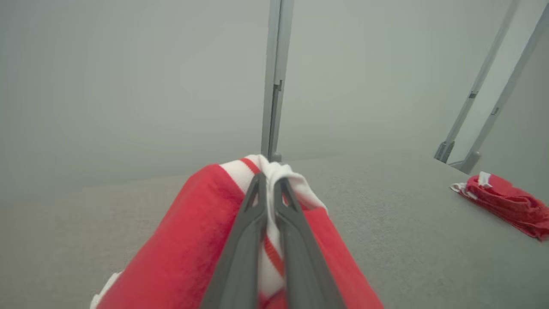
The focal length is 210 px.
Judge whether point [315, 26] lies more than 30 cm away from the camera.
yes
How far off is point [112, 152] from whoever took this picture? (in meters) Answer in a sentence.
From where the picture was taken, point [112, 152] is about 0.606 m away.
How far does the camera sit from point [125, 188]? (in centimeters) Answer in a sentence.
Measured from the camera, point [125, 188] is 37.6 cm away.
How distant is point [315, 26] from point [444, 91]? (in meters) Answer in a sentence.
The segment joining point [444, 91] and point [315, 26] has a length of 0.741 m.
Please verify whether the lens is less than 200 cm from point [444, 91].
yes
